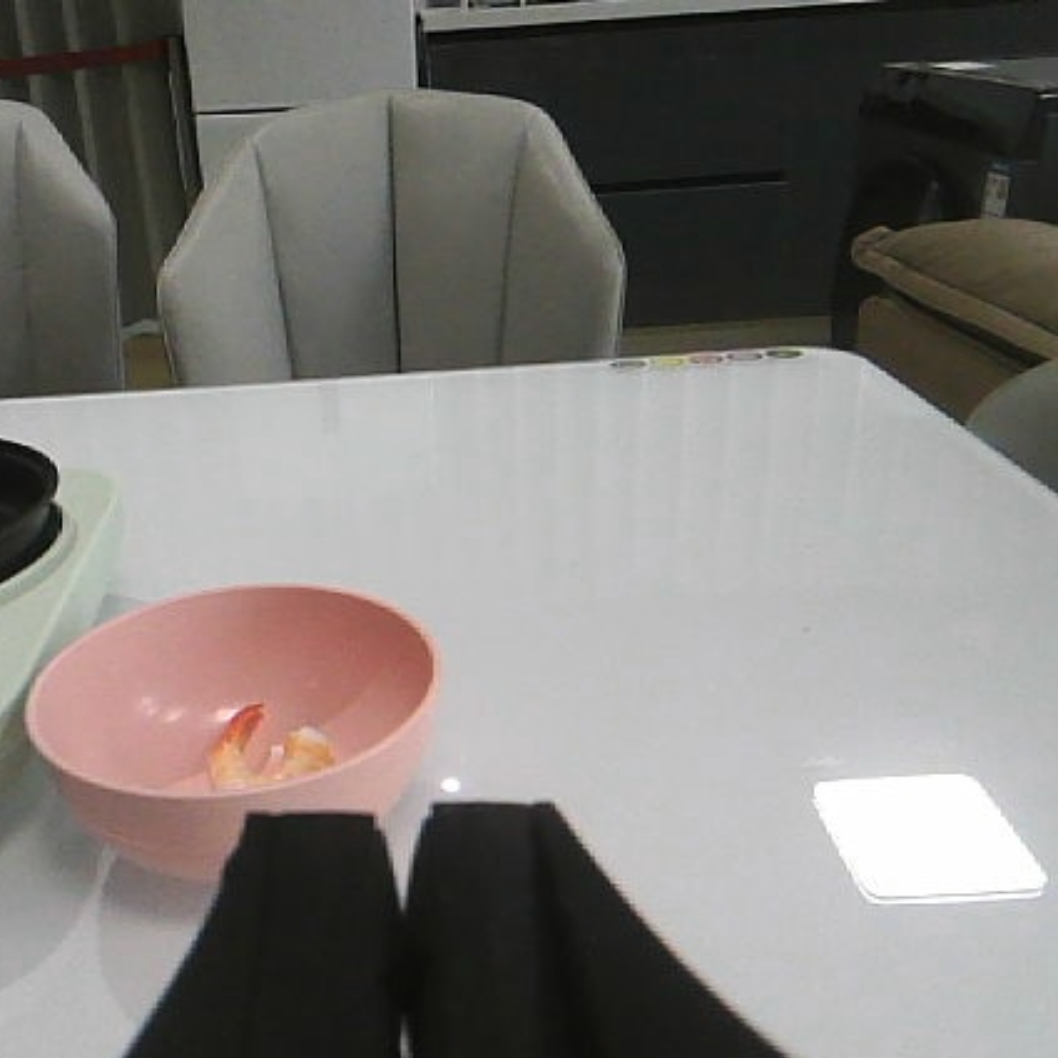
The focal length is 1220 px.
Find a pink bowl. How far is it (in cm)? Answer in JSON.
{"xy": [128, 710], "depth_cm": 43.1}
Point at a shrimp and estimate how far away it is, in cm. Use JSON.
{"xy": [307, 748], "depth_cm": 42.8}
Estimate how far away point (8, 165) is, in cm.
167.3
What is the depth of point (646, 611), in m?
0.545
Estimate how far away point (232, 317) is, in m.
1.279
